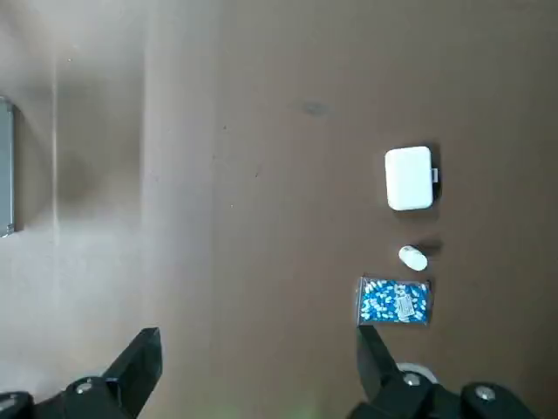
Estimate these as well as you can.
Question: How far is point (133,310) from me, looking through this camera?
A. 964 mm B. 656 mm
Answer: B

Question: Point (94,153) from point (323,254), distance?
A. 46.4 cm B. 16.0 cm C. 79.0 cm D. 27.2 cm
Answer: A

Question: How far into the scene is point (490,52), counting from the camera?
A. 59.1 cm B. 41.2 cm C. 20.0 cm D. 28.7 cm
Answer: A

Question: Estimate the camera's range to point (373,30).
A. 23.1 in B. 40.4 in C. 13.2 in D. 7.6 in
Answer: A

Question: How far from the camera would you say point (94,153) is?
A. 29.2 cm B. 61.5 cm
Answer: B

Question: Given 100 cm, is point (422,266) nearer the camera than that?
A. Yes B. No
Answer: A

